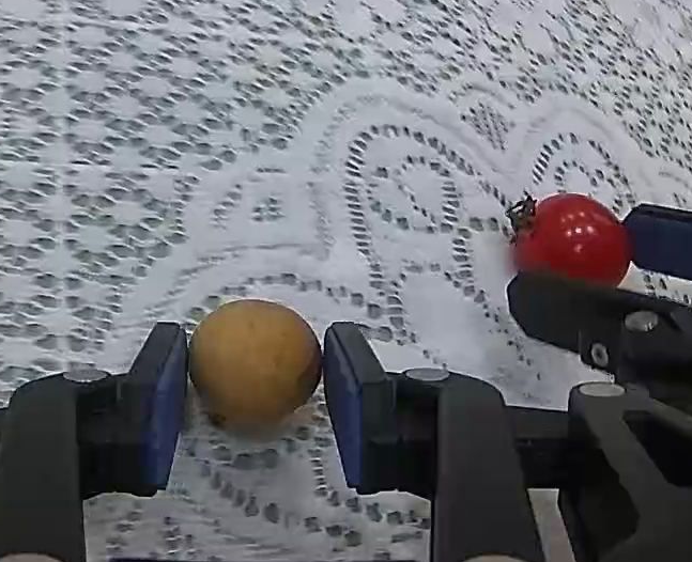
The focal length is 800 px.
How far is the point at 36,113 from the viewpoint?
0.626ft

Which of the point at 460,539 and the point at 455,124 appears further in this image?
the point at 455,124

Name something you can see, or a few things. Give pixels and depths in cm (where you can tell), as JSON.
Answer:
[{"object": "white lace tablecloth", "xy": [3, 38]}, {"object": "small round yellow-brown fruit", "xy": [255, 364], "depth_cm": 15.0}]

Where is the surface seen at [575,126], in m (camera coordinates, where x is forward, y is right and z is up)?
(0.267, 0.081, 0.052)

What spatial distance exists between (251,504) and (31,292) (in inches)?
2.70

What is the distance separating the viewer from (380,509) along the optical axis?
182 mm

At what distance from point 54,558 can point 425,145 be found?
0.613 feet

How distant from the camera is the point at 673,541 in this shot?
0.067 meters

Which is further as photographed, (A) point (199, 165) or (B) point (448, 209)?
(B) point (448, 209)

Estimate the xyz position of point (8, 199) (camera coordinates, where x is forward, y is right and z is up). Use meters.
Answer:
(0.178, -0.080, 0.018)

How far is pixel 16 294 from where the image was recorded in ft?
0.556

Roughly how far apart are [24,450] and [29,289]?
0.095 m

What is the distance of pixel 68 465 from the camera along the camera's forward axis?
0.083 meters

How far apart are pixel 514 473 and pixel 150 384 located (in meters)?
0.058

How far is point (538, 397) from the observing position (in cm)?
20.9

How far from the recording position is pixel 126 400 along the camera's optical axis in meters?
0.114

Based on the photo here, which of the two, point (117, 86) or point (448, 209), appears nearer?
point (117, 86)

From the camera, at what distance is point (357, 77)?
0.777ft
